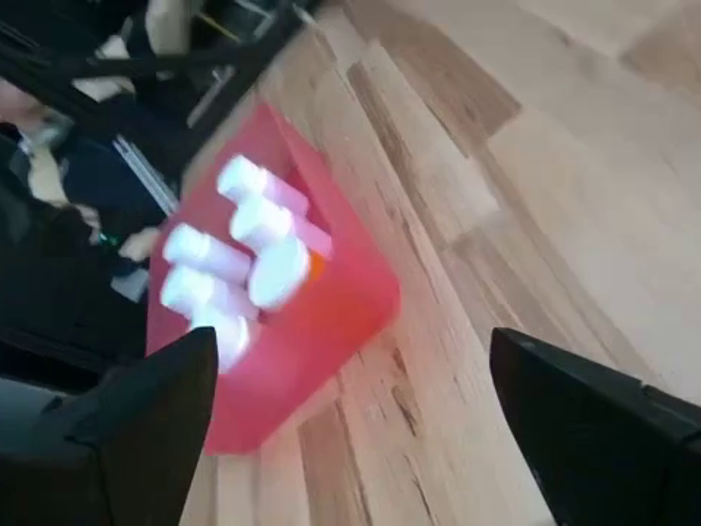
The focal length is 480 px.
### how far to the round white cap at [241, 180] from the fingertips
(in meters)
approximately 0.279 meters

